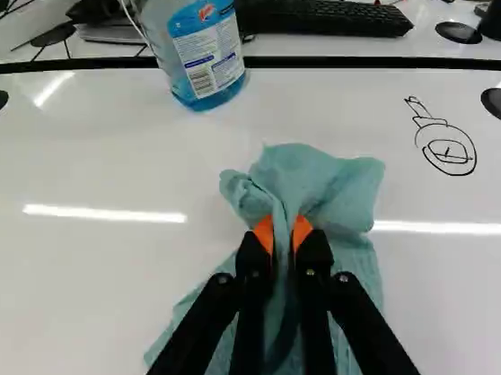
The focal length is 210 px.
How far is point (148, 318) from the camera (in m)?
0.168
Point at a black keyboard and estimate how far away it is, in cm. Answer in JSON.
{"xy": [259, 13], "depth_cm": 39.1}
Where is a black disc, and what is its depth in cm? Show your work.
Location: (457, 31)
Edge pixels: (435, 26), (481, 38)
Size in pixels = √((481 − 435)² + (38 − 26)²) = 48 px
Actual size ≈ 9.0 cm
Depth = focal length × actual size ÷ size in pixels = 210 × 9.0 ÷ 48 = 39.4 cm
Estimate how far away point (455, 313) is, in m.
0.174
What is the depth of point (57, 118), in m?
0.282
